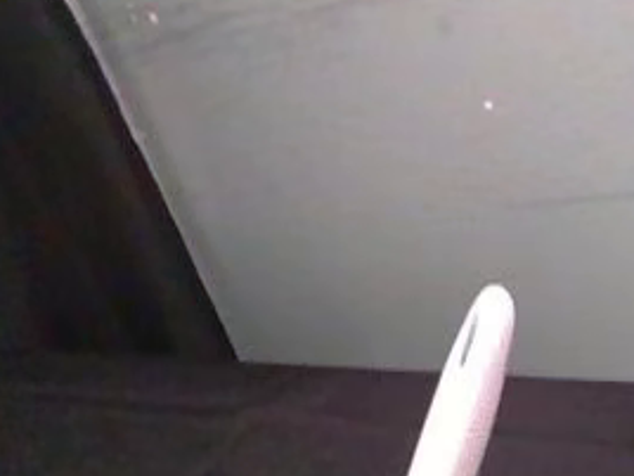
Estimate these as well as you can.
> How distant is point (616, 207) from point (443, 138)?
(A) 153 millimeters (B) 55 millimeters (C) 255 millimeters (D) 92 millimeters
(A)
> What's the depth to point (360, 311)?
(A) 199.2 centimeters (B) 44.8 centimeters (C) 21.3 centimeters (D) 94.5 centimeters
(D)
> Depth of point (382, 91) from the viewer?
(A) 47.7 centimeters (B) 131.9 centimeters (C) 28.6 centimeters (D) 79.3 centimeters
(D)
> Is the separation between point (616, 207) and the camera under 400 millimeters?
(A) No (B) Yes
(A)
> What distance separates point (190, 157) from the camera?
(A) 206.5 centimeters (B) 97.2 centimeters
(B)
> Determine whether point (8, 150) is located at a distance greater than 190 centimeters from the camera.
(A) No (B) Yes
(A)
